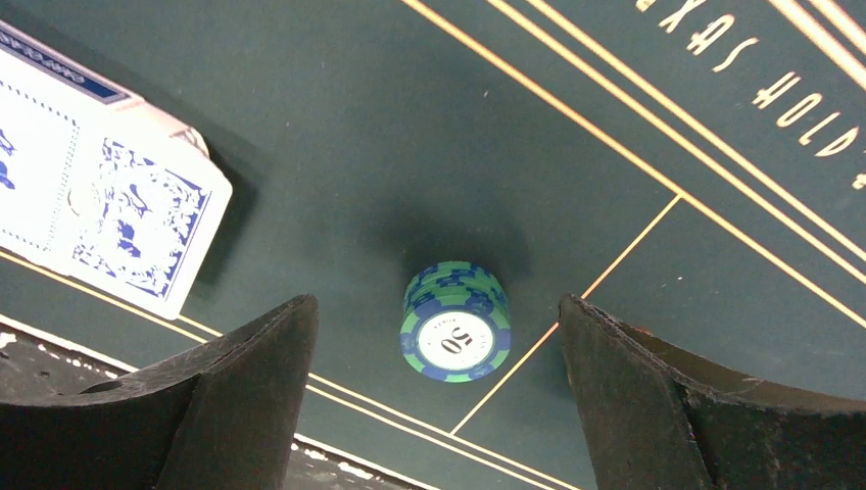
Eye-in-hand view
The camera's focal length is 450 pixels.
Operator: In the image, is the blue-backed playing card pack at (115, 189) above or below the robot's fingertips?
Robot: above
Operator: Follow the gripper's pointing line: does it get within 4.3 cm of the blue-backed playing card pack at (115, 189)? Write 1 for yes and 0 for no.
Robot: 0
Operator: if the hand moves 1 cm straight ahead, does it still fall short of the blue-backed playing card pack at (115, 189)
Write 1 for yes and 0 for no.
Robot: 1
